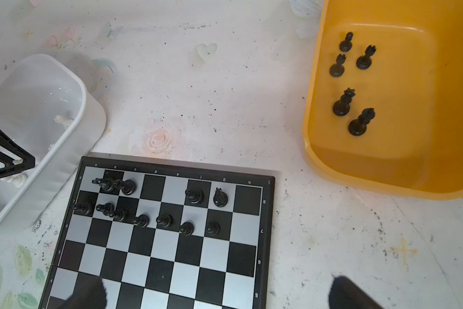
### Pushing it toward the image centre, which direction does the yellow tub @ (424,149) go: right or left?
Left.

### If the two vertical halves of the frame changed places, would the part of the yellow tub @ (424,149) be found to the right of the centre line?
No.

